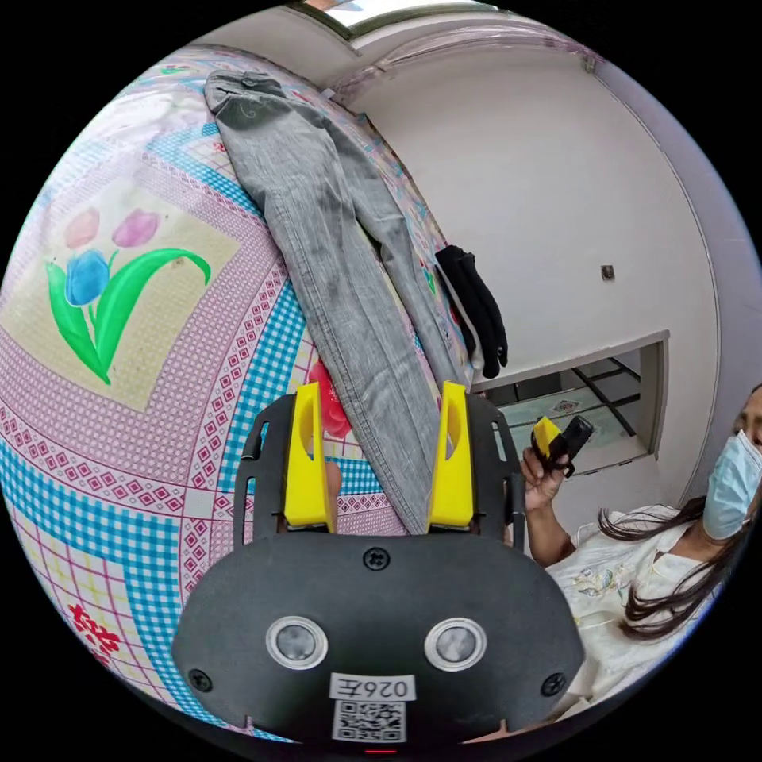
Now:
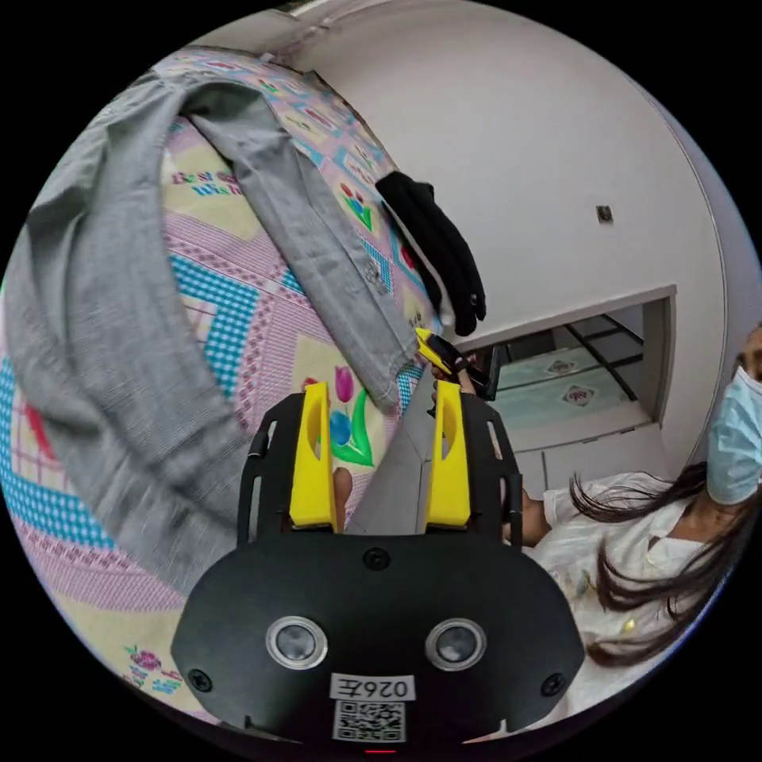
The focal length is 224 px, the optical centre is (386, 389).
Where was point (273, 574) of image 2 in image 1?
on the gripper
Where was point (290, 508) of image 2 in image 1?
on the gripper
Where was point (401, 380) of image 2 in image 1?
hidden
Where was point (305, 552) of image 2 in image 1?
on the gripper
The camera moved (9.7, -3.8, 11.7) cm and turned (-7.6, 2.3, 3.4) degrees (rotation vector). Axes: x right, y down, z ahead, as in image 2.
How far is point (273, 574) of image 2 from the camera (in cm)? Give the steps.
Match in image 1: it moves with the camera, so can't triangulate
Depth ≈ 4.0 cm
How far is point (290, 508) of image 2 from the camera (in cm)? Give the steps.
Match in image 1: it moves with the camera, so can't triangulate
Depth ≈ 6.4 cm
